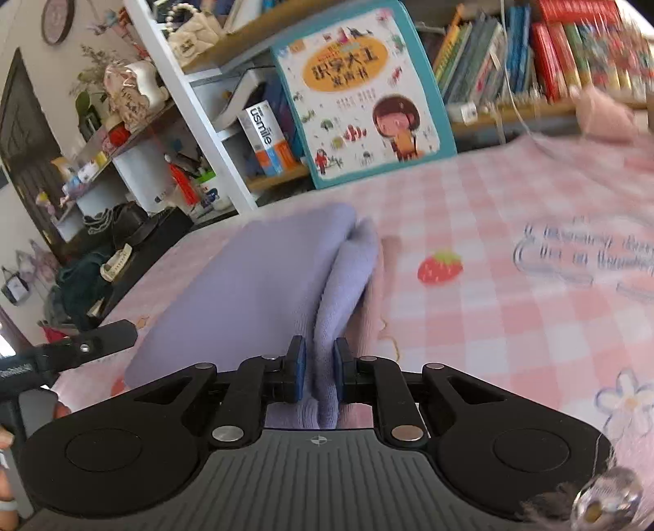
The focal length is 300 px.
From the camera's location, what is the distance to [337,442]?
5.5cm

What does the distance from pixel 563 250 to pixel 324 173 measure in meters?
0.39

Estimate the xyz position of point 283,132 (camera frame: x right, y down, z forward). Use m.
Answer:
(-0.066, -0.273, 0.547)

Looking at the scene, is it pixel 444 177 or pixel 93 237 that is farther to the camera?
pixel 93 237

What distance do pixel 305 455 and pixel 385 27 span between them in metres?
0.52

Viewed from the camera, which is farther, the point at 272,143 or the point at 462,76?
the point at 272,143

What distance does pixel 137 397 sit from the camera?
66 mm

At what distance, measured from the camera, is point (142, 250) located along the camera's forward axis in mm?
601

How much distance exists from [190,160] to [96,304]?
467 mm

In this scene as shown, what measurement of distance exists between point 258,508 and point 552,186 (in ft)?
1.14

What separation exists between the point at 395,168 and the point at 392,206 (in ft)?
0.42

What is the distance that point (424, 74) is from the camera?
363 millimetres

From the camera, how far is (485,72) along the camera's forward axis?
368 millimetres

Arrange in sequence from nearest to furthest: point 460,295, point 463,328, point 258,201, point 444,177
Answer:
1. point 463,328
2. point 460,295
3. point 444,177
4. point 258,201

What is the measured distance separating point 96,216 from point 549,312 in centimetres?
97.8

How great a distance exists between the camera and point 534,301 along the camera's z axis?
6.28 inches

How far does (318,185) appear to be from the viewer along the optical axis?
0.50 meters

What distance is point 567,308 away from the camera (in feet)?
0.47

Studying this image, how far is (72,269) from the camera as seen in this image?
22.40 inches

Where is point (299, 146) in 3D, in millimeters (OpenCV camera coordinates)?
(-36, -249, 567)

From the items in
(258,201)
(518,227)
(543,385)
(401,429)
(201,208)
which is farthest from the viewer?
(201,208)

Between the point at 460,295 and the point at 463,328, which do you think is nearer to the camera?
the point at 463,328

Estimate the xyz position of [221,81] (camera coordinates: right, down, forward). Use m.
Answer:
(-0.225, -0.447, 0.588)
